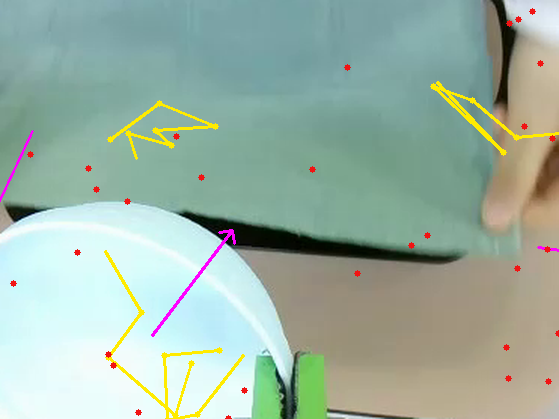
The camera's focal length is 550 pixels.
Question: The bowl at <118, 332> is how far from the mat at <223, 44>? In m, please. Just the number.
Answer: 0.260

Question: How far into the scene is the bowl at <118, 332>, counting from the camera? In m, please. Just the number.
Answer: 0.180

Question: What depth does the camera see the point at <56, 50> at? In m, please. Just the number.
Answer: 0.407

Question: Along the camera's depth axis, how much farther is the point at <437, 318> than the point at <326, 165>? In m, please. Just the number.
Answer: 0.056

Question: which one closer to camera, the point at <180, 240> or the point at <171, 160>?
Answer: point at <180, 240>

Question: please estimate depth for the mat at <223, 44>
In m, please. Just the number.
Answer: 0.384

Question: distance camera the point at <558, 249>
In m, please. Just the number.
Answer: 0.388

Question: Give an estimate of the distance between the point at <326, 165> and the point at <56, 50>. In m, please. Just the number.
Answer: 0.238

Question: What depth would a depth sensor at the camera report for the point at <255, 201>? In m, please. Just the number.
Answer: 0.371

